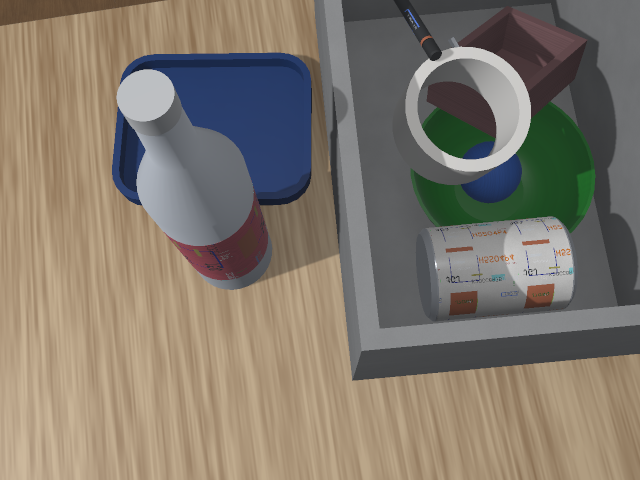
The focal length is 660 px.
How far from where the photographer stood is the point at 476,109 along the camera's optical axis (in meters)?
0.559

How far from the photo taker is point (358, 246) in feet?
1.312

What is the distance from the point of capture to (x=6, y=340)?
2.003 ft

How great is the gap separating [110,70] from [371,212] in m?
0.311

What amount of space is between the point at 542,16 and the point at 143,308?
1.646 feet

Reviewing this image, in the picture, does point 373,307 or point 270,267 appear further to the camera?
point 270,267

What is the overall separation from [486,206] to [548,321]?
0.849ft

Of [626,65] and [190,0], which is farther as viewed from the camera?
[190,0]

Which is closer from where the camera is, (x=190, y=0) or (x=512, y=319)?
(x=512, y=319)

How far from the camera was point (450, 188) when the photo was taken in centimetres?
63.5

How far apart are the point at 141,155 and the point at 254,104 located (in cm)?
12.4

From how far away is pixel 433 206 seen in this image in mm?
612

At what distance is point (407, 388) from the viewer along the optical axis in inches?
23.24

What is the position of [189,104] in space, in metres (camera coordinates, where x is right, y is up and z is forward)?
(-0.132, 0.138, 0.672)

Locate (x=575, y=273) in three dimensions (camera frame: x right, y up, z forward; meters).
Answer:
(0.189, -0.025, 0.490)

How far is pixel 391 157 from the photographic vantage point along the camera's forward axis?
0.650m

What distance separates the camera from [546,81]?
21.90 inches
